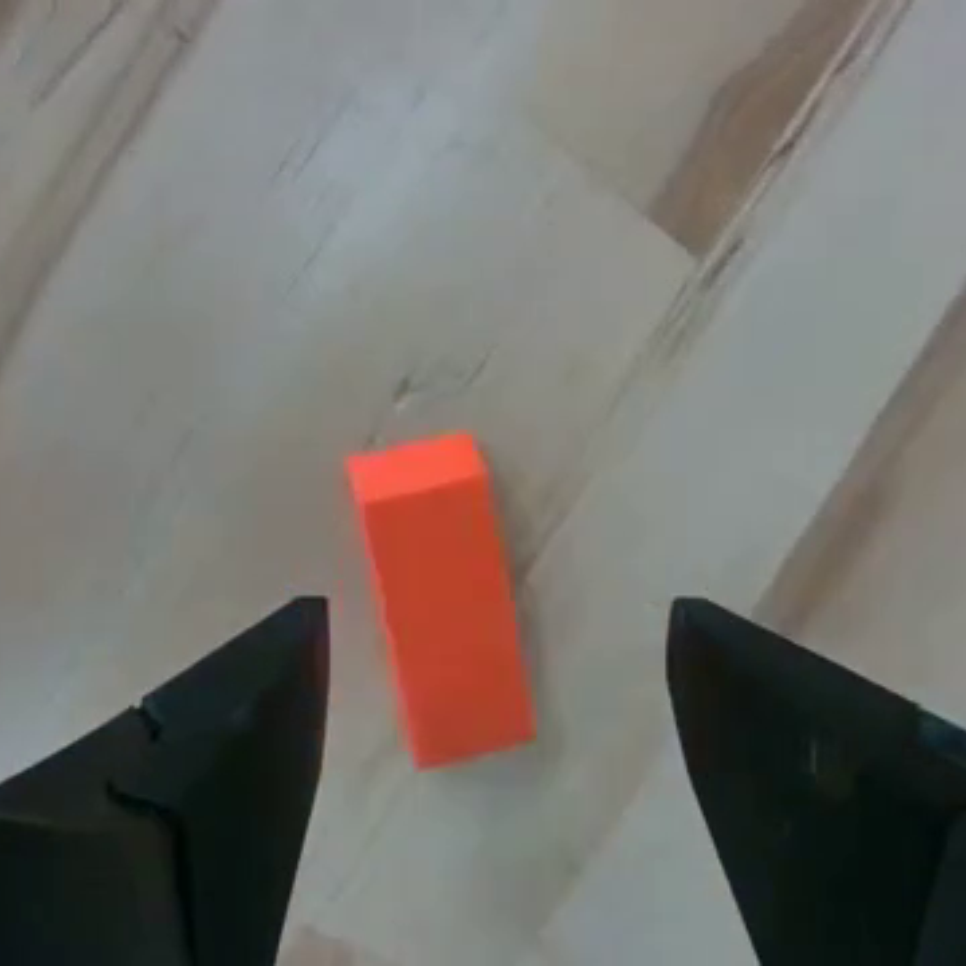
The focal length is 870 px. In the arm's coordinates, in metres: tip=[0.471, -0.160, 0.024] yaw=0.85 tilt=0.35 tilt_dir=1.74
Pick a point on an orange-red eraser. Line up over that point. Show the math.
Orange-red eraser: at (444, 597)
Spot straight below the gripper: (464, 601)
Offset right in the image ~ -0.003 m
Offset up in the image ~ 0.001 m
Image right, in the arm's axes = (cos(yaw), sin(yaw)) = (cos(0.85), sin(0.85)) = (0.660, 0.751)
Image up, in the arm's axes = (-sin(yaw), cos(yaw)) = (-0.751, 0.660)
Move = offset right * image right + offset up * image up = -0.003 * (0.660, 0.751) + 0.001 * (-0.751, 0.660) = (-0.003, -0.002) m
Goal = tip + move = (0.471, -0.160) + (-0.003, -0.002) = (0.468, -0.162) m
Distance to move = sqrt((-0.003)**2 + (-0.002)**2) = 0.004 m
Lined up to begin with (within 0.02 m)? 0.004 < 0.02, so yes
